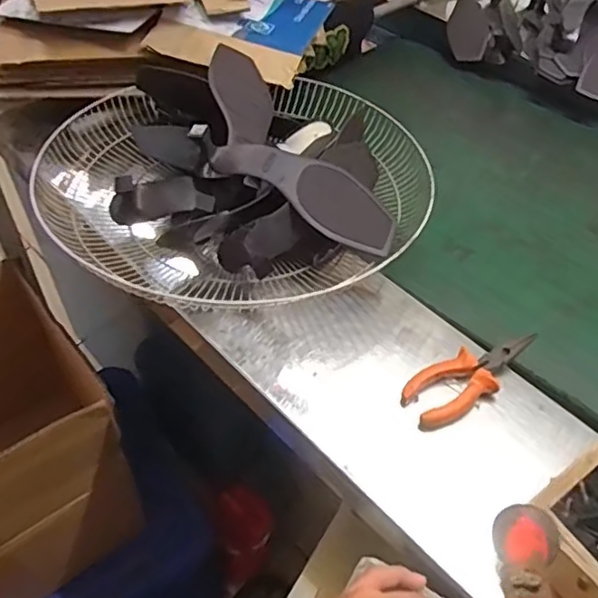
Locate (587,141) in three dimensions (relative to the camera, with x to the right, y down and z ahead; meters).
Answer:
(0.460, -0.250, 0.920)

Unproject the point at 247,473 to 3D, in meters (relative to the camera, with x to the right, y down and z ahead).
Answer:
(-0.091, 0.314, 1.162)

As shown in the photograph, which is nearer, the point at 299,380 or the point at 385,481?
the point at 385,481

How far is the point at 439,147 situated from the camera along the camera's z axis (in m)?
0.874

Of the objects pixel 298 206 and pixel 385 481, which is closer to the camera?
pixel 385 481

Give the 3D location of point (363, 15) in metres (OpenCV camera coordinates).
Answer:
(0.116, -0.511, 1.045)

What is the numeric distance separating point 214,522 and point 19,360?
0.428 m

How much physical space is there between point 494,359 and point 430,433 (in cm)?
9.8

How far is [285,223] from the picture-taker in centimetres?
64.1

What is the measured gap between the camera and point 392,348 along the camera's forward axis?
0.616m

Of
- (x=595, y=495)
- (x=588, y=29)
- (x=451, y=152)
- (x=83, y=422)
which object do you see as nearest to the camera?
(x=595, y=495)

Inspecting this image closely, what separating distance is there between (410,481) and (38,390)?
31.13 inches

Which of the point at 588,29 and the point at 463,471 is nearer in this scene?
the point at 463,471

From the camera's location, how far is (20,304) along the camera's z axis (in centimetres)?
98.5

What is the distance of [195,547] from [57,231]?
63.5cm

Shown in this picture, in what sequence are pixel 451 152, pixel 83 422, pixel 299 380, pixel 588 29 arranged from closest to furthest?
pixel 299 380, pixel 83 422, pixel 451 152, pixel 588 29

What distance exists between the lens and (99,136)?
0.822 metres

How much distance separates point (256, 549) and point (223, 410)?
24.6 cm

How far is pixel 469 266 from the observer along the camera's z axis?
2.458ft

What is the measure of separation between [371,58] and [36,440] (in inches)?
33.77

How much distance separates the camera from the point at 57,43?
810 millimetres

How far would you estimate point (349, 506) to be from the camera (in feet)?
2.084

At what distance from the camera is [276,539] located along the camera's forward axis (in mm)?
1150
